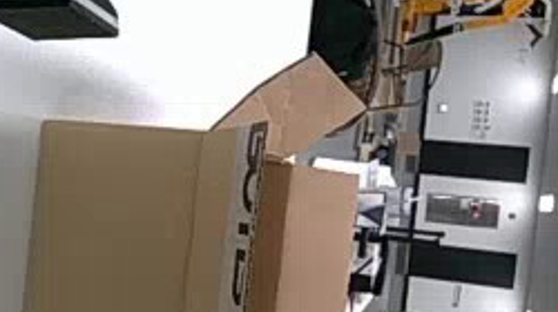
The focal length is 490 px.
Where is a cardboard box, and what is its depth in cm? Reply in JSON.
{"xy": [152, 195], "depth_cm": 30.3}
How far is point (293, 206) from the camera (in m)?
0.390
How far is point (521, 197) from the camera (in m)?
9.090
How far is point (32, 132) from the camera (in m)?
0.293
